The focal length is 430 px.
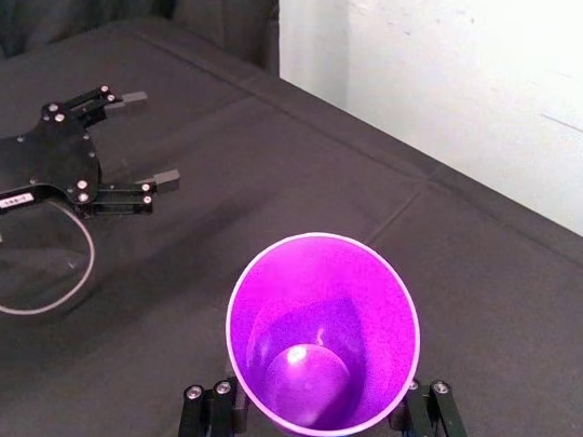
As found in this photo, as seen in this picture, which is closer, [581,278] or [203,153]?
[581,278]

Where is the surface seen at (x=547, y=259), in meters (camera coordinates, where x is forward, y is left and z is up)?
(0.399, -0.240, -0.039)

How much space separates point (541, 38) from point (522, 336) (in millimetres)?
445

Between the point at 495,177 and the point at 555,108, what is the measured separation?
0.161 m

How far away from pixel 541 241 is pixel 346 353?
0.320 meters

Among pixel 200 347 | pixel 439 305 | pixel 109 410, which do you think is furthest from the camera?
pixel 439 305

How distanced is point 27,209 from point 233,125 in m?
0.246

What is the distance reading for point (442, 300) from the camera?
370 millimetres

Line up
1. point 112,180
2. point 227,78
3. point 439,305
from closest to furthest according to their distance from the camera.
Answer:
point 439,305 → point 112,180 → point 227,78

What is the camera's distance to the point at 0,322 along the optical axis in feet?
1.131

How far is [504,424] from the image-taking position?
0.993 ft

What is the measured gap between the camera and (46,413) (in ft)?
0.981

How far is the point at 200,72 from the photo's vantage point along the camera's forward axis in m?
0.612

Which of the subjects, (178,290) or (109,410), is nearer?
(109,410)

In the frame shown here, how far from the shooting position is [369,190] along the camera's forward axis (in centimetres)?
45.8

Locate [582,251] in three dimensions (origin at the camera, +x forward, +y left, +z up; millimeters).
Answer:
(405, -277, -32)

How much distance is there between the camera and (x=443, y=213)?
437 millimetres

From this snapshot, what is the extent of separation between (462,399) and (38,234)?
0.400m

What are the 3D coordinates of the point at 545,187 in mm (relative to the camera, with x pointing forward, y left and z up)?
(694, -415, 51)

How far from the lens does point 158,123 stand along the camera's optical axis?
0.529m

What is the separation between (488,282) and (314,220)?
16.9 cm

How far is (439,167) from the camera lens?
482 millimetres

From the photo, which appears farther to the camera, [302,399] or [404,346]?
[302,399]
